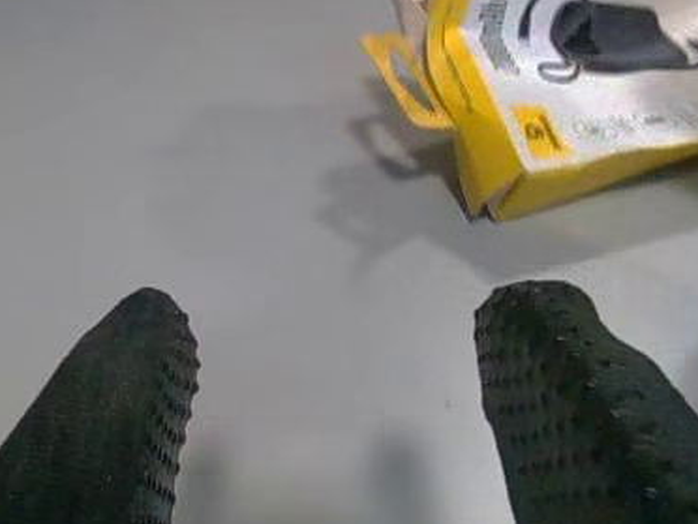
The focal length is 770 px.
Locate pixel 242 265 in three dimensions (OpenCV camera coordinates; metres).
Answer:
(-0.035, 0.001, 0.249)

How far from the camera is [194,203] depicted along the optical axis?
27.6 cm

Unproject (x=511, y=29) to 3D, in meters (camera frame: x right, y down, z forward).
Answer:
(0.056, -0.081, 0.274)

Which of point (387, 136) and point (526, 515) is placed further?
point (387, 136)

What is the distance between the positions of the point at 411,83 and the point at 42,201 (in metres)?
0.14

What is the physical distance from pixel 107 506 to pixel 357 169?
231mm

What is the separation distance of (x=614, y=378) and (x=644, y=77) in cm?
23.3

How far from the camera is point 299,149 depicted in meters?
0.30

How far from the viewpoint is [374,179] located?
28.3 cm

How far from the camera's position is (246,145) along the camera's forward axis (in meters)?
0.30

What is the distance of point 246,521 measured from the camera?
0.18 m

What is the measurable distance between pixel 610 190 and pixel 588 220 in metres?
0.02

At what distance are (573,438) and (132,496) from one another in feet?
0.14

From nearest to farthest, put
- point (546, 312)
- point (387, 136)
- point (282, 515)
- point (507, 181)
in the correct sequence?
point (546, 312)
point (282, 515)
point (507, 181)
point (387, 136)

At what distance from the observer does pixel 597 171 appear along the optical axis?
0.25 metres

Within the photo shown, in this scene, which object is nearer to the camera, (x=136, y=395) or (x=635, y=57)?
(x=136, y=395)

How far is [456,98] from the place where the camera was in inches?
10.01

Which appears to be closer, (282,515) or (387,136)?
(282,515)

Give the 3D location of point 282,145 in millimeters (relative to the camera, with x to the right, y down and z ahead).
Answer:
(-27, -46, 303)

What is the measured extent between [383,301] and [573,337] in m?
0.15

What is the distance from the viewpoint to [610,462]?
0.231 feet

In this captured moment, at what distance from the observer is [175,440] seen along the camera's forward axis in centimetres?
8.6

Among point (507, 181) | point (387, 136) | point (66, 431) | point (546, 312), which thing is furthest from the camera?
point (387, 136)
